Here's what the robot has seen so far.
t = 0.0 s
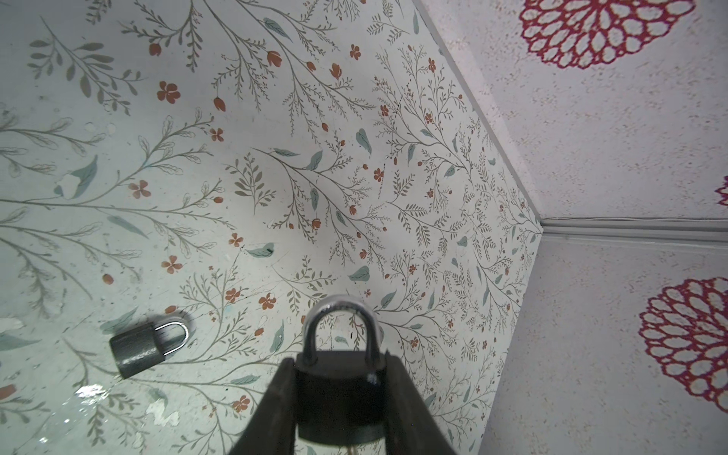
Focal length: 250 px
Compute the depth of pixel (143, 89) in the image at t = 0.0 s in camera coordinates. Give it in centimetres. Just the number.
20.6
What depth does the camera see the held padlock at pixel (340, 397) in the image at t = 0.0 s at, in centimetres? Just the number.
7.9
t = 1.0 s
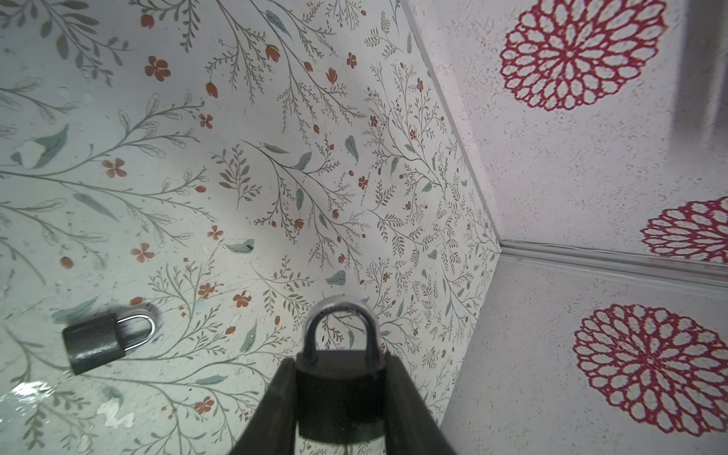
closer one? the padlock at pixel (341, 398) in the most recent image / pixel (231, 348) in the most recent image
padlock at pixel (341, 398) in the most recent image
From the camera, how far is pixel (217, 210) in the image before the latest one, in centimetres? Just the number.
23.7
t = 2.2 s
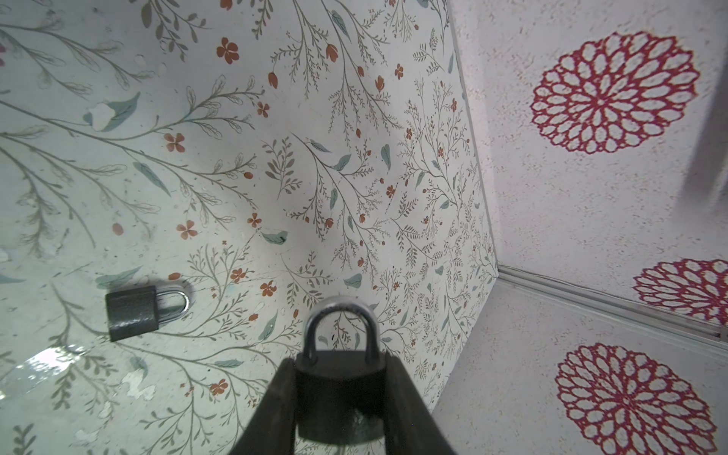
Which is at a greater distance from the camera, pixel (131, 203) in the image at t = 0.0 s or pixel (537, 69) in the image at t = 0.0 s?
pixel (537, 69) in the image at t = 0.0 s
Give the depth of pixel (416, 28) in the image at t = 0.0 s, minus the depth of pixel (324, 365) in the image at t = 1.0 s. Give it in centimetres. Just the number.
28.4
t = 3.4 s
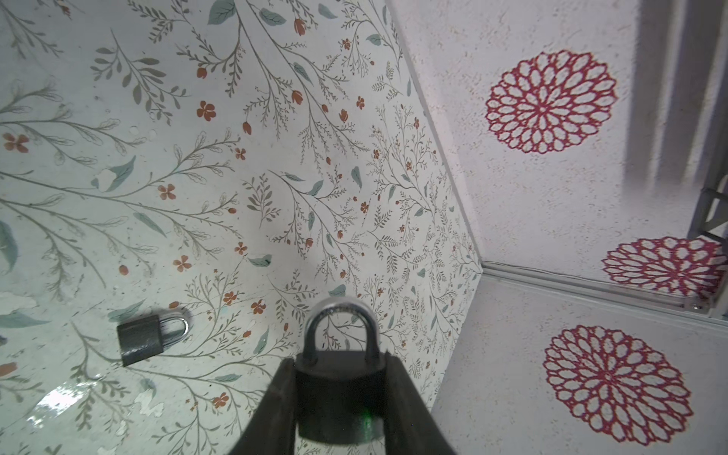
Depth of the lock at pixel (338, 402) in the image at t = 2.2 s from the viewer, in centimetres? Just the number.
8.0
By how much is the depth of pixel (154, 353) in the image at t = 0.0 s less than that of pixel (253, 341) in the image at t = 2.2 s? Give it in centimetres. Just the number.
5.5
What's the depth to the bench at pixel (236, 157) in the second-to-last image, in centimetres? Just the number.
21.9
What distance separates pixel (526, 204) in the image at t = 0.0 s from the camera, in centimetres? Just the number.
57.7
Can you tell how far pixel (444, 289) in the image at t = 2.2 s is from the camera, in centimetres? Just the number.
51.3
